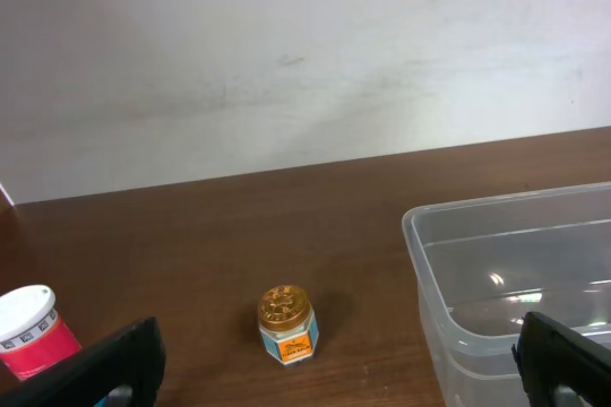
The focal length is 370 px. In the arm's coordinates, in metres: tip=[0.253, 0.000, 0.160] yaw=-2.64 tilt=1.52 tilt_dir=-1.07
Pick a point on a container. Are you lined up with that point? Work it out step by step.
Container: at (583, 253)
Spot straight below the gripper: below the picture
Gap right in the picture ≈ 0.203 m
Gap up in the picture ≈ 0.200 m
Picture right, in the arm's axes = (cos(yaw), sin(yaw)) = (cos(-2.64), sin(-2.64)) = (-0.877, -0.481)
Picture up, in the arm's axes = (-sin(yaw), cos(yaw)) = (0.481, -0.877)
Move = gap right × picture right + gap up × picture up = 0.203 × (-0.877, -0.481) + 0.200 × (0.481, -0.877) = (-0.082, -0.273) m
New position = tip + move = (0.253, 0.000) + (-0.082, -0.273) = (0.171, -0.273) m
Distance to move = √((-0.082)² + (-0.273)²) = 0.285 m
Lined up (within 0.02 m)? 0.285 ≥ 0.02, so no
